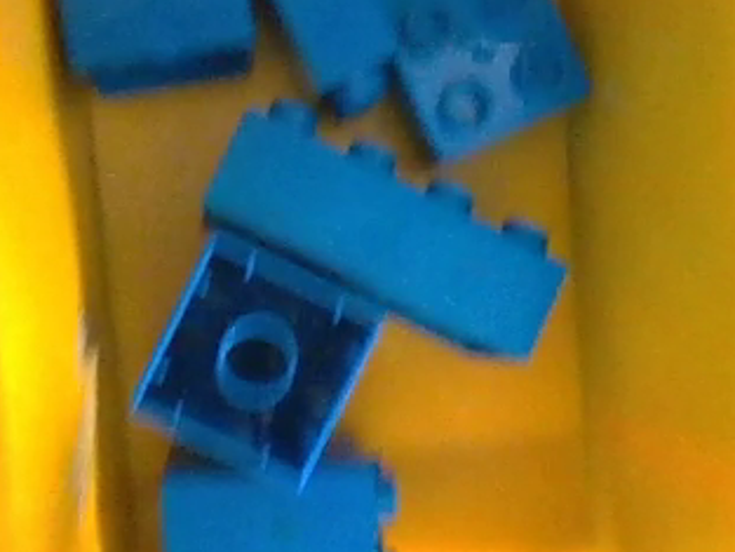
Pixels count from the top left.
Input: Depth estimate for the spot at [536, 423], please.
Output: It's roughly 20.0 centimeters from the lens.
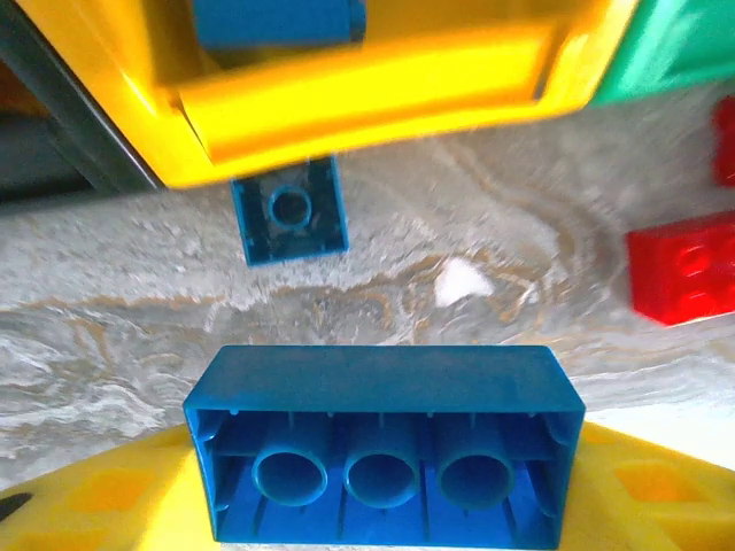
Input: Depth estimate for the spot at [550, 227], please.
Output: It's roughly 16.4 centimeters from the lens.
